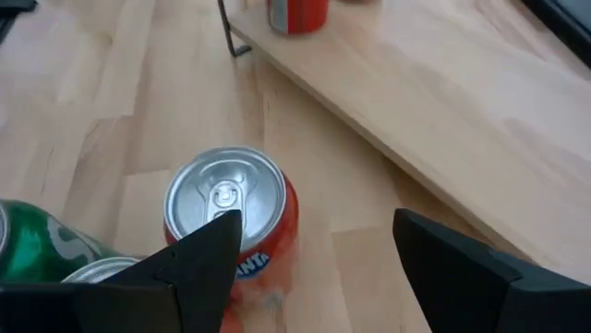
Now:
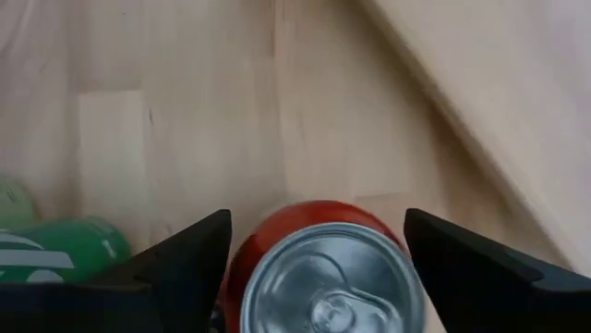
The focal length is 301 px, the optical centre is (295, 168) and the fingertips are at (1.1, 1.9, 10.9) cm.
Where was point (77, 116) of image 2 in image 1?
[123, 188]
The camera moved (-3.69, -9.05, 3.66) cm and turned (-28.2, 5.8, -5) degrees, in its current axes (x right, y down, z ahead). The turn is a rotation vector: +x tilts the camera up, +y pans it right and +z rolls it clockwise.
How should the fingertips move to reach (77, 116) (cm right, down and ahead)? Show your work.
Match in image 1: (123, 188)
Lens distortion: small
Corrected for the turn = (123, 188) rotated by (28.2, -5.8, 5) degrees = (62, 6)
Disparity in y = 6 − 116 = -110 px
Pixels from centre = 6 − 168 = -162 px
Depth = (focal length × move down − pixels from centre × move ahead) / disparity = (301 × (-9.05) − (-162) × 3.66) / (-110) = (-2724.05 − (-592.92)) / (-110) = -2131.13 / (-110) = 19.4 cm
Right of the camera ≈ -14.3 cm
Down from the camera ≈ -3.4 cm
Offset = (right, down, depth) − fingertips = (-14.3, -3.4, 19.4) − (1.1, 1.9, 10.9) = (-15.4, -5.3, 8.5) cm
Is that point where the fingertips would close? no
